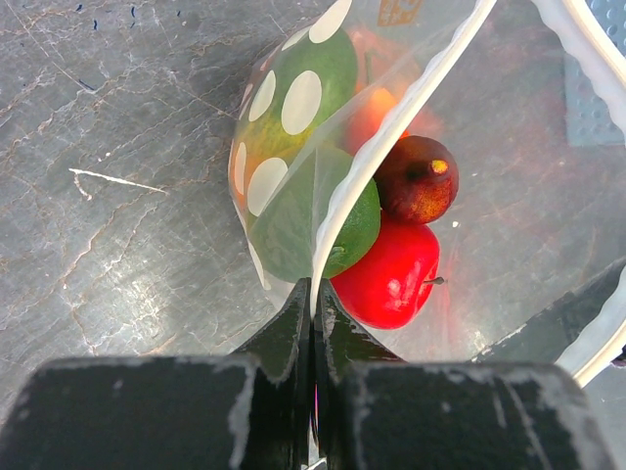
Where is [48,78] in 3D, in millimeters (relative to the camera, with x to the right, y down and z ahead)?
(-188, -108, 262)

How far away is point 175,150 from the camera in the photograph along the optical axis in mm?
294

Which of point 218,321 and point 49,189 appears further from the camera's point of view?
point 218,321

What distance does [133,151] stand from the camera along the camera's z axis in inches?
11.22

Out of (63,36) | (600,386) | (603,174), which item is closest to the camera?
(63,36)

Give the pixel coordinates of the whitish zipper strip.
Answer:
[391, 117]

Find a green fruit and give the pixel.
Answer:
[347,230]

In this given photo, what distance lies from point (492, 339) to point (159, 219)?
367 mm

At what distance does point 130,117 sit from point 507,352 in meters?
0.447

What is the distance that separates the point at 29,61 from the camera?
0.258m

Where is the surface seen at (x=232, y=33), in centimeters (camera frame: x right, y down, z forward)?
(-6.8, -15.8, 29.8)

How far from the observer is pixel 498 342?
0.429 metres

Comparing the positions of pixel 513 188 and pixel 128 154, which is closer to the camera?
pixel 128 154

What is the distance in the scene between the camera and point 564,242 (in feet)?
1.462

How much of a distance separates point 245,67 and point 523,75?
0.290 meters

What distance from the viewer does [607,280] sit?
0.477 meters

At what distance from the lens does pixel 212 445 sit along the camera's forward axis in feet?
0.096

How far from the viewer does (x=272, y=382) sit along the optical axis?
0.130ft

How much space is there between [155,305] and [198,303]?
3.3 centimetres
